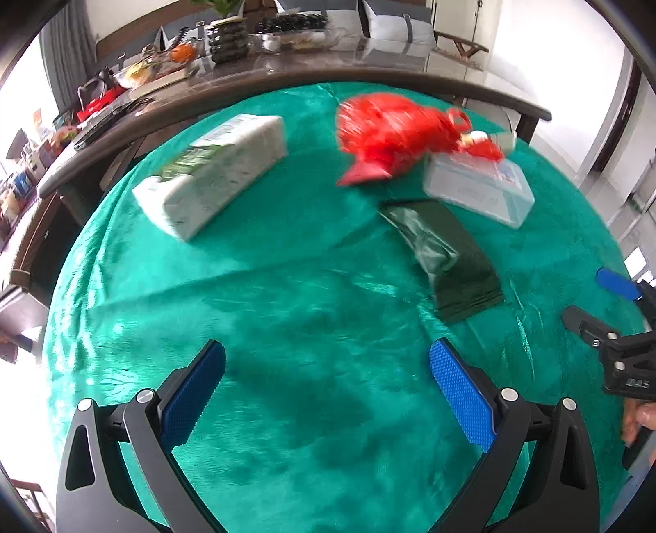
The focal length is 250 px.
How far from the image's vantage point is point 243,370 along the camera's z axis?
109 millimetres

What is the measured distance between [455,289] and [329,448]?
10.2 centimetres

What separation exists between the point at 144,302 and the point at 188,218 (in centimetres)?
6.0

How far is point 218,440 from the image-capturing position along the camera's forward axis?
0.090 m

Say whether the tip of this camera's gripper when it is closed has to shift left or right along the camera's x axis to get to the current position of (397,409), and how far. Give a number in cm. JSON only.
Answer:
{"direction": "right", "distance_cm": 3.2}

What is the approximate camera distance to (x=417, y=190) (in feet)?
0.579

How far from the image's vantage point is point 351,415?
0.325 feet

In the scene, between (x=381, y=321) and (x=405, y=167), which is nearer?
(x=381, y=321)

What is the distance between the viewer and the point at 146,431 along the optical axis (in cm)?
4.7

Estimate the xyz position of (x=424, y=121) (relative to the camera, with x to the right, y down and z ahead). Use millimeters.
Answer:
(61, -97, 129)

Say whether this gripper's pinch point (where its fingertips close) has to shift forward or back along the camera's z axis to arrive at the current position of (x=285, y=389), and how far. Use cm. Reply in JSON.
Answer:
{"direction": "back", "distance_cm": 2.5}

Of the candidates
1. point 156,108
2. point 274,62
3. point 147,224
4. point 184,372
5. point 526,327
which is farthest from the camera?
point 274,62

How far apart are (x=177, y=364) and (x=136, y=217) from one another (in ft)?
0.462

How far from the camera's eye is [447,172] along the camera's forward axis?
151 millimetres

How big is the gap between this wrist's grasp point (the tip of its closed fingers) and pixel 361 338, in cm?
2.1

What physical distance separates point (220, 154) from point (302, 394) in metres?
0.150

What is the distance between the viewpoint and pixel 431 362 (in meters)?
0.107

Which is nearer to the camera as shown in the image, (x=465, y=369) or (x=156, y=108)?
(x=465, y=369)

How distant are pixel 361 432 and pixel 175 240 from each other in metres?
0.162

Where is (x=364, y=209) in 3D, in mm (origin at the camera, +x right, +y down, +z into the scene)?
(25, -43, 163)

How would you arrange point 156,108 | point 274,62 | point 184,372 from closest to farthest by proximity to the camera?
point 184,372 < point 156,108 < point 274,62

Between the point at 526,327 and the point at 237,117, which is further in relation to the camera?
the point at 237,117

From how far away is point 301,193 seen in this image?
0.172 m

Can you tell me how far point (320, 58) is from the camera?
356 mm

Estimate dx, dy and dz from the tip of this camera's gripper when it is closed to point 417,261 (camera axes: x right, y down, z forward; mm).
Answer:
(53, -42, 11)

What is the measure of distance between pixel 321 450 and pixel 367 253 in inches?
4.22

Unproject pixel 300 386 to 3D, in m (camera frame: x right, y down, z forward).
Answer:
(-0.013, 0.051, 0.106)
